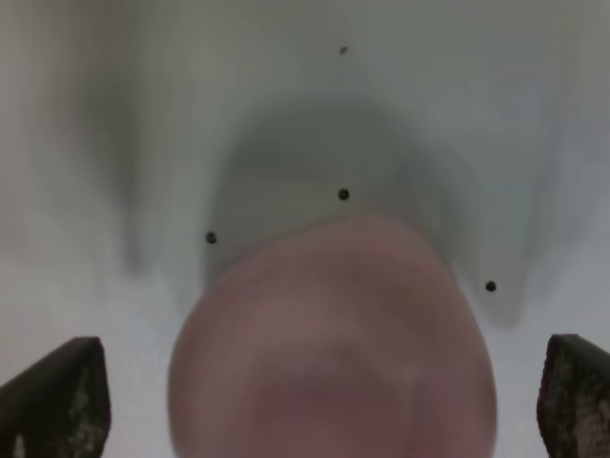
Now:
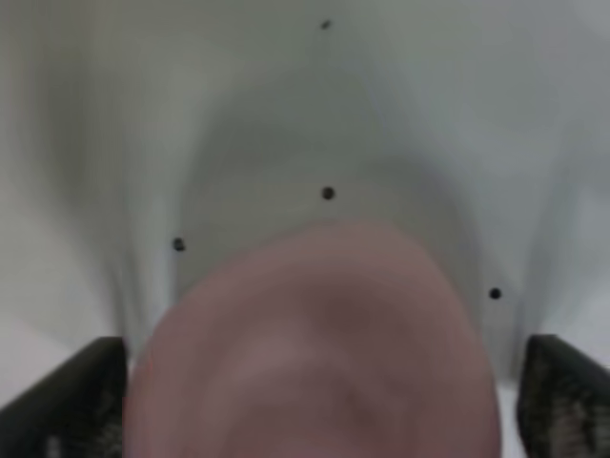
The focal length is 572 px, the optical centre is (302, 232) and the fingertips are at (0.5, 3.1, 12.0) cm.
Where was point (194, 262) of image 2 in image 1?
[225, 253]
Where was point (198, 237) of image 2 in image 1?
[228, 231]
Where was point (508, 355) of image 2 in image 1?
[501, 339]
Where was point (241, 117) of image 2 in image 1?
[268, 128]
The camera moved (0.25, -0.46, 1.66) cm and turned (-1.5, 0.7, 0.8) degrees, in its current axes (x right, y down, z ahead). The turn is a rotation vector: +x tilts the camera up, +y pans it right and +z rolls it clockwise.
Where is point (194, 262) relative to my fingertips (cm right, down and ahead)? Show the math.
Match in image 1: (225, 253)
Lens distortion: small
With the camera's turn undone = (225, 253) rotated by (1.5, -0.7, -0.8) degrees = (218, 239)
Disparity in x = 218 − 194 = 24 px
Pixels from centre = 218 − 302 = -84 px
Depth = (focal length × move right − pixels from centre × move ahead) ÷ disparity = (572 × 0.25 − (-84) × 1.66) ÷ 24 = (143 − (-139.44)) ÷ 24 = 282.44 ÷ 24 = 11.8 cm
Right of the camera = (x − centre x) × depth ÷ focal length = (194 − 302) × 11.8 ÷ 572 = -2.2 cm
Down from the camera = (y − centre y) × depth ÷ focal length = (262 − 232) × 11.8 ÷ 572 = 0.6 cm
From the fingertips = (right, down, depth) − fingertips = (-2.2, 0.6, 11.8) − (0.5, 3.1, 12.0) = (-2.7, -2.5, -0.2) cm
Between the fingers? no
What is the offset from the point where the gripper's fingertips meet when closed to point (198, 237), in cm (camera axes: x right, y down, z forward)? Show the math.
Match in image 1: (228, 231)
Lens distortion: small
With the camera's turn undone = (228, 231) rotated by (1.5, -0.7, -0.8) degrees = (221, 217)
Disparity in x = 221 − 198 = 23 px
Pixels from centre = 221 − 302 = -81 px
Depth = (focal length × move right − pixels from centre × move ahead) ÷ disparity = (572 × 0.25 − (-81) × 1.66) ÷ 23 = (143 − (-134.46)) ÷ 23 = 277.46 ÷ 23 = 12.1 cm
Right of the camera = (x − centre x) × depth ÷ focal length = (198 − 302) × 12.1 ÷ 572 = -2.2 cm
Down from the camera = (y − centre y) × depth ÷ focal length = (237 − 232) × 12.1 ÷ 572 = 0.1 cm
From the fingertips = (right, down, depth) − fingertips = (-2.2, 0.1, 12.1) − (0.5, 3.1, 12.0) = (-2.7, -3.0, 0.1) cm
Between the fingers? no
